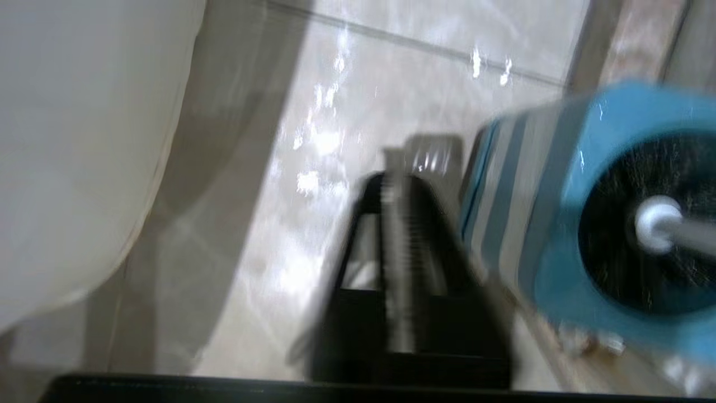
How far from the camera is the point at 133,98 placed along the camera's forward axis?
254 millimetres

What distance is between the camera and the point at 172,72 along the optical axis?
0.909ft

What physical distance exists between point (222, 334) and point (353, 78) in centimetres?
25.3

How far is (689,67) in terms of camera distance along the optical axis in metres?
0.211

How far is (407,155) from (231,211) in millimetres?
156

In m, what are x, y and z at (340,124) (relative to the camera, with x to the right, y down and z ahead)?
(-0.012, -0.062, 0.289)

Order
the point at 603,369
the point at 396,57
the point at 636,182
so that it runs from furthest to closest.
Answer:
the point at 396,57 > the point at 603,369 > the point at 636,182

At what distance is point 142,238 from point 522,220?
0.304 metres

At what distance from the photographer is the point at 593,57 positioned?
24.4cm

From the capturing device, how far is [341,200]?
301 millimetres

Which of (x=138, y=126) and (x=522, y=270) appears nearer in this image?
(x=522, y=270)

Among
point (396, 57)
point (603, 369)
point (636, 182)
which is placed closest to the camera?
point (636, 182)

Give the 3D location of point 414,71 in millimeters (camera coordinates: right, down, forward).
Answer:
(46, -102, 280)

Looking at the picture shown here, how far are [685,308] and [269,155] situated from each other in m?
0.267

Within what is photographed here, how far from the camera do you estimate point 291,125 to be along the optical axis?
29.0 cm

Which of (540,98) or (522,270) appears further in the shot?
(540,98)

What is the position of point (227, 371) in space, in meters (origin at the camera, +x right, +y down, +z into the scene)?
(-0.120, 0.159, 0.333)

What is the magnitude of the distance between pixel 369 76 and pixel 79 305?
0.331m

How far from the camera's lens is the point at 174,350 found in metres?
0.330

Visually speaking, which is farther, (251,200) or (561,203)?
(251,200)

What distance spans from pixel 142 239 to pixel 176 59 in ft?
0.509

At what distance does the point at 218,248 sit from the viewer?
1.022ft

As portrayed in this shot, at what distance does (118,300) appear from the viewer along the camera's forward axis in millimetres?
323
